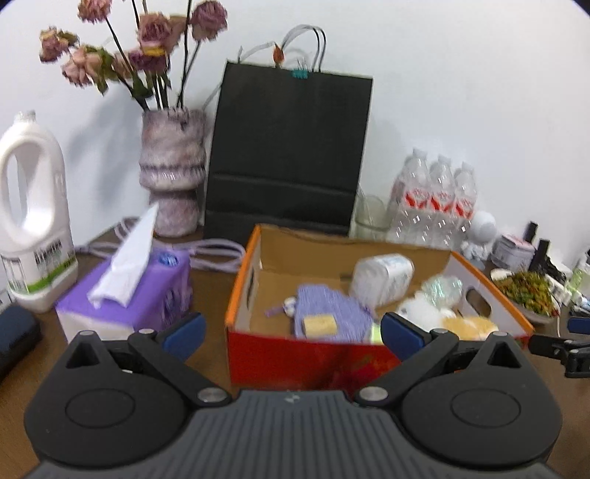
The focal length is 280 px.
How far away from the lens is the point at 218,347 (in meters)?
0.263

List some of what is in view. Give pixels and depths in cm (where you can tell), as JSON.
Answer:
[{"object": "white jug", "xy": [31, 228]}, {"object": "orange-rimmed cardboard box", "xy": [243, 280], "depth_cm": 26.0}, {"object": "black paper bag", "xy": [291, 155], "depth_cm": 43.5}, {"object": "purple tissue box", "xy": [125, 299], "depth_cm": 18.5}, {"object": "purple knit pouch", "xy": [348, 313], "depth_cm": 31.0}, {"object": "clear swab tub", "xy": [382, 276]}]

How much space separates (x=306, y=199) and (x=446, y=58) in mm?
465

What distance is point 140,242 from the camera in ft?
0.762

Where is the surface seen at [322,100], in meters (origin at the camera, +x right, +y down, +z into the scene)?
(0.046, -0.240, 0.404)

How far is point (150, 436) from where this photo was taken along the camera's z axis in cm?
4.0

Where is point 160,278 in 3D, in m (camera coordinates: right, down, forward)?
(-0.127, 0.030, 0.239)

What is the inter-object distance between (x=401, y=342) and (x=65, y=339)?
321 millimetres

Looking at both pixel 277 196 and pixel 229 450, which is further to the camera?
pixel 277 196

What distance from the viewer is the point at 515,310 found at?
0.830ft

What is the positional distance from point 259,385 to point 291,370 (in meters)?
0.038

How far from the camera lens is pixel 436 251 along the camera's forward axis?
41.5cm

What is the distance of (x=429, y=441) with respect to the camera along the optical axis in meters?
0.040

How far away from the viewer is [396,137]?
519 mm

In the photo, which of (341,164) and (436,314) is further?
(341,164)

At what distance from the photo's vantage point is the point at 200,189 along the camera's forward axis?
0.517 metres

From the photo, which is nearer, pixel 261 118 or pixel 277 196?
pixel 261 118

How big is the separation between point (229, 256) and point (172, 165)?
0.189 metres
